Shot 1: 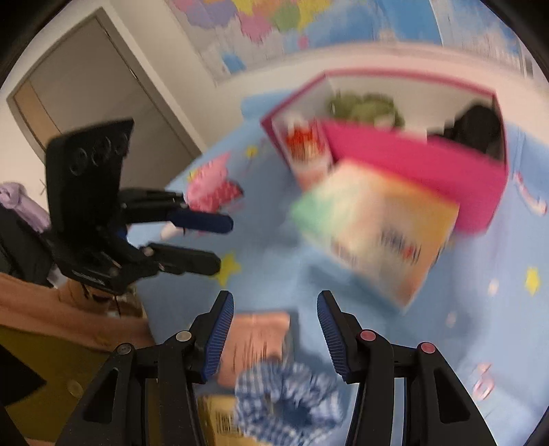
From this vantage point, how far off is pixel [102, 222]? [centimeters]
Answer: I'd estimate 12.4 cm.
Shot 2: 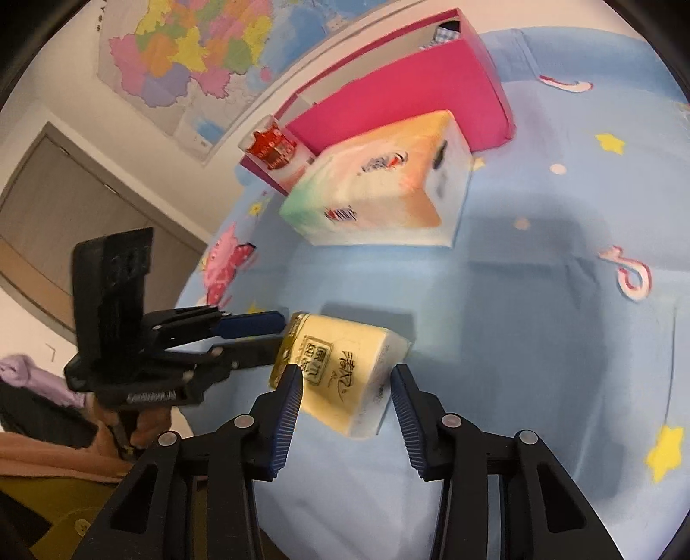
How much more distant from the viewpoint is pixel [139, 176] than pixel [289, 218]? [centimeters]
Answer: I'd say 77.2 cm.
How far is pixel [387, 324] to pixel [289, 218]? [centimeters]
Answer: Best guess: 11.5 cm.
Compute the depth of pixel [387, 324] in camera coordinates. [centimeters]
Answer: Pixel [387, 324] sits about 15.1 cm away.
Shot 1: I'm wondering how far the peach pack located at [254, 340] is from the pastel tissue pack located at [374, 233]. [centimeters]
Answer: Somewhere around 12.9 cm.
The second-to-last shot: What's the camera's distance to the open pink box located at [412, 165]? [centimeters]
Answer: About 14.0 cm.
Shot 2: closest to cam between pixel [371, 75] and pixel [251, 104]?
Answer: Should be pixel [371, 75].
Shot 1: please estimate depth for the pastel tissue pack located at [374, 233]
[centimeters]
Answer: Close to 13.7 cm.
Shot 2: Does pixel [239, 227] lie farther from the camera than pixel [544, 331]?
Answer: yes
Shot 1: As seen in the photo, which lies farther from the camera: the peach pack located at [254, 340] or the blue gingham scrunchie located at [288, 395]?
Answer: The peach pack, it's more distant.
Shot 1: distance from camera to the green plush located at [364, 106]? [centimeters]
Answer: Roughly 23.4 cm from the viewpoint.
